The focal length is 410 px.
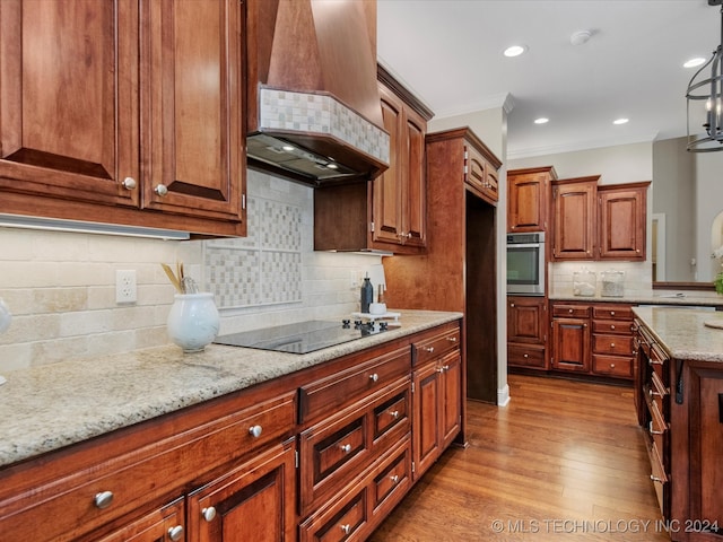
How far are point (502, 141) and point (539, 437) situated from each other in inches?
104

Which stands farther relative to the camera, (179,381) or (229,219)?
(229,219)

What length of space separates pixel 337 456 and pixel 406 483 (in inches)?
29.0

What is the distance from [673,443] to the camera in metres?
1.81

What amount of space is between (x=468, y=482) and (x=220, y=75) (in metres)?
2.46

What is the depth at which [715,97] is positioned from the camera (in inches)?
85.4

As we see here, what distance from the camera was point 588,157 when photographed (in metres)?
5.36

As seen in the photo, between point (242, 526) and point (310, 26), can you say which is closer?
point (242, 526)

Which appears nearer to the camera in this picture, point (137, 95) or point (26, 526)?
point (26, 526)

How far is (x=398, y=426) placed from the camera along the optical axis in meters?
1.99

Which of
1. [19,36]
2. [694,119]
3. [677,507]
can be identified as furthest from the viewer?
[694,119]

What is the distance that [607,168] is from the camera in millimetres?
5246

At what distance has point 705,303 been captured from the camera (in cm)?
410

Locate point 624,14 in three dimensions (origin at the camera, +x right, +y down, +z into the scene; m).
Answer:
(1.76, -1.72, 2.72)

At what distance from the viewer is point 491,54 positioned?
3.19 m

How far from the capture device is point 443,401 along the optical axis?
2523mm

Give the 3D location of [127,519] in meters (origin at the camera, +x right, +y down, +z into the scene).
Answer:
(-0.49, 0.52, 0.85)

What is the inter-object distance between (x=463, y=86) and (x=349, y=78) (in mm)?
2281

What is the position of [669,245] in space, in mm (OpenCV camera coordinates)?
(4062, -335, 5355)

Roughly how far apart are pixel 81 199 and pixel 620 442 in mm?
3558

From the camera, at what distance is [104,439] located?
2.68ft

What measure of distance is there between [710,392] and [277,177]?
227 centimetres

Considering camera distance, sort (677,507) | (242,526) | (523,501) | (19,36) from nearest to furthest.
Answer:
1. (19,36)
2. (242,526)
3. (677,507)
4. (523,501)
